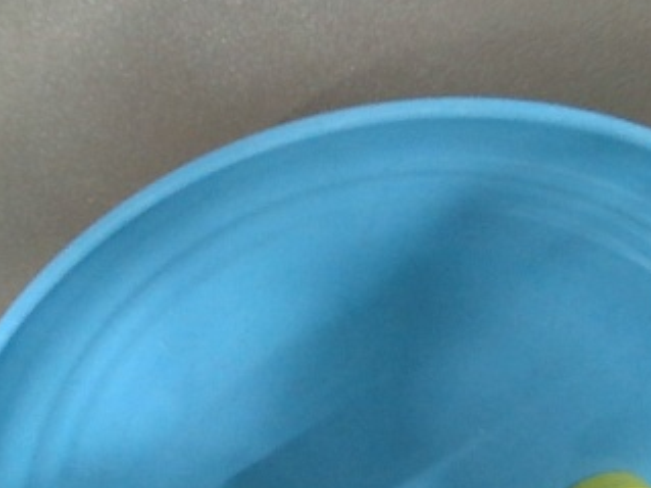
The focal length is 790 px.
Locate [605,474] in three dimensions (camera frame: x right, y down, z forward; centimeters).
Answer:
(6.0, 5.0, 16.7)

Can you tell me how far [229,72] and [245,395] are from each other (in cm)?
6.3

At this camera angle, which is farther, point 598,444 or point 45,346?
point 598,444

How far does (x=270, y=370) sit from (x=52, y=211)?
53 millimetres

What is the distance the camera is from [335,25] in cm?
15.0

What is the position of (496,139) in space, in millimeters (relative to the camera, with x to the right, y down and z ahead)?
(30, -18, 140)

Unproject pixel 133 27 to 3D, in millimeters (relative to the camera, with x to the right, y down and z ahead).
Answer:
(-35, -40, 148)

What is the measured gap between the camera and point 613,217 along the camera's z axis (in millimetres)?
149

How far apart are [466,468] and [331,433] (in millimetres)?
30

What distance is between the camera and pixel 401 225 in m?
0.152

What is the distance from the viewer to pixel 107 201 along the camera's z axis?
15.4 cm

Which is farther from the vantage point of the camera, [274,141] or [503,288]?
[503,288]

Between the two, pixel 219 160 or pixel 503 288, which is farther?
pixel 503 288

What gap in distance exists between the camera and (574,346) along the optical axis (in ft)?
0.526

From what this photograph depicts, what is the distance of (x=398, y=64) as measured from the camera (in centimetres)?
15.2

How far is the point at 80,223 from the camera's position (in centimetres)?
15.5

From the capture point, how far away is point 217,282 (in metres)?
0.151

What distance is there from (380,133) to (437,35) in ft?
0.089

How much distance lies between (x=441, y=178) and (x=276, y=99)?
0.035 m

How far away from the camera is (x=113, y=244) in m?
0.140
